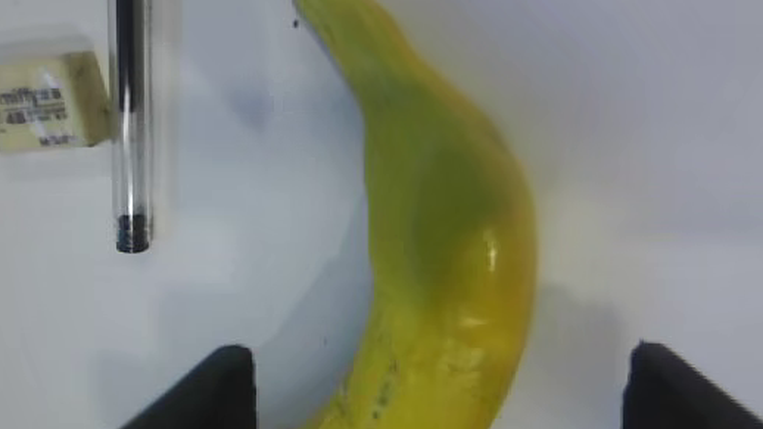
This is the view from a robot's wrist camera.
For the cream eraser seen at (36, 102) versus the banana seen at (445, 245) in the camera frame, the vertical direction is up.
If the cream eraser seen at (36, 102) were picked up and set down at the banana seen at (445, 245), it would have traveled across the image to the right.
